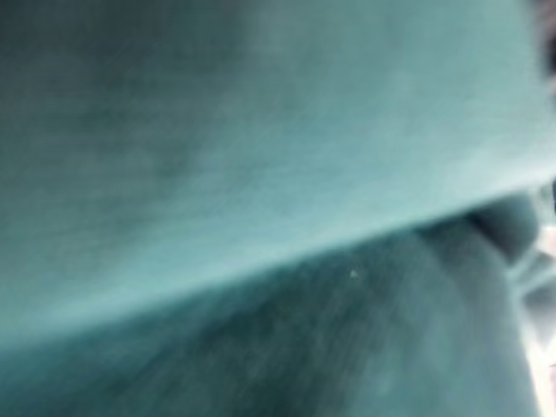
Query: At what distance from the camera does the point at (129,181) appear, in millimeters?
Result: I'd say 35 millimeters.
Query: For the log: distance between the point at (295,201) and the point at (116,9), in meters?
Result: roughly 0.030 meters
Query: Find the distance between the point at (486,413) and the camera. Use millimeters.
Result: Approximately 44 millimeters.
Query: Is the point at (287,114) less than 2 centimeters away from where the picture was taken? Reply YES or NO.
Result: NO
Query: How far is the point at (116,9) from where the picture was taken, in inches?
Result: It's roughly 1.2 inches from the lens.
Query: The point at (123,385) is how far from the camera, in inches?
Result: I'd say 1.4 inches.
